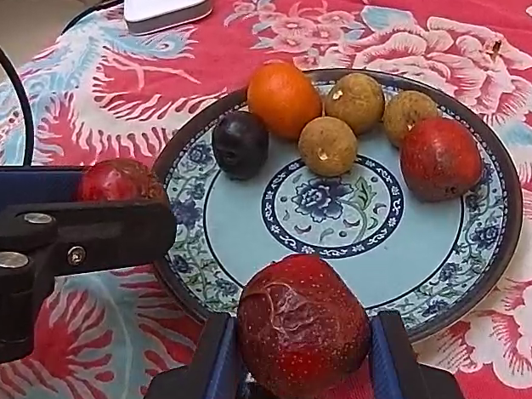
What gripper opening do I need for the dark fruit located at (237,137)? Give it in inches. About 0.9 in.
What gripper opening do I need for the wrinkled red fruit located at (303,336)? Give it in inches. About 1.1 in.
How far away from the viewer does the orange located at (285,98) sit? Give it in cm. About 21.6 cm from the camera.
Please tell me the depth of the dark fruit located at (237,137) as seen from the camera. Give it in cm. Estimated at 20.7 cm.
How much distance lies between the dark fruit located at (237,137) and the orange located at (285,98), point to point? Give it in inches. Estimated: 1.0 in.
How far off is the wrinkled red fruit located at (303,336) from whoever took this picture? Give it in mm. I'd estimate 104 mm.
